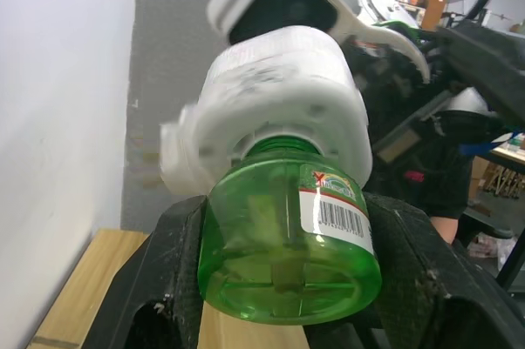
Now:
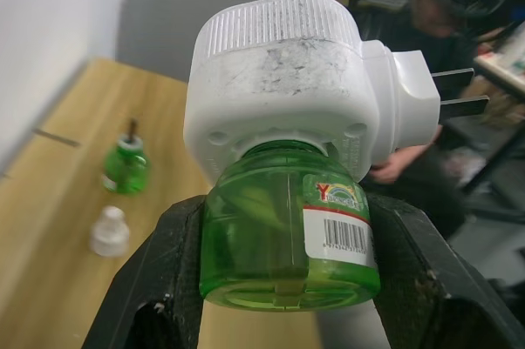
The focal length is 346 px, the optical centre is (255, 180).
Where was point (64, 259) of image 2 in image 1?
out of view
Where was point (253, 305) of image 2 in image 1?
on the gripper
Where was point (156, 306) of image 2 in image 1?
on the gripper
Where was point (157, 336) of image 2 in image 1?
on the gripper
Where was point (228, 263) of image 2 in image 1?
on the gripper
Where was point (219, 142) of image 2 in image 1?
moved
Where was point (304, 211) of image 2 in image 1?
moved
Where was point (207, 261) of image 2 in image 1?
on the gripper
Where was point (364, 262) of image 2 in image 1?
on the gripper
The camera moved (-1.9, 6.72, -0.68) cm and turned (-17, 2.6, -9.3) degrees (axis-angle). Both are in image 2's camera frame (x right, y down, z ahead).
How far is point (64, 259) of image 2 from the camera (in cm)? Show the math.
Same point in image 1: out of view, so can't triangulate
Depth by eye ≈ 25.7 cm
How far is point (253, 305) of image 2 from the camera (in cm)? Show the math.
Same point in image 1: it moves with the camera, so can't triangulate
Depth by eye ≈ 8.2 cm
